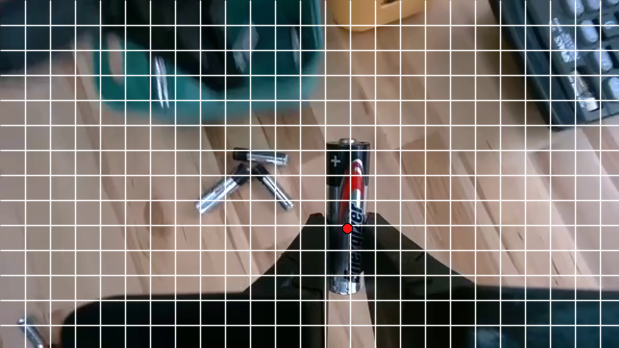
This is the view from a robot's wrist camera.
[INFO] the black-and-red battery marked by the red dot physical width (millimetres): 11
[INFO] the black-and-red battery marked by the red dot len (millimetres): 48
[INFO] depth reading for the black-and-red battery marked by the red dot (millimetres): 94
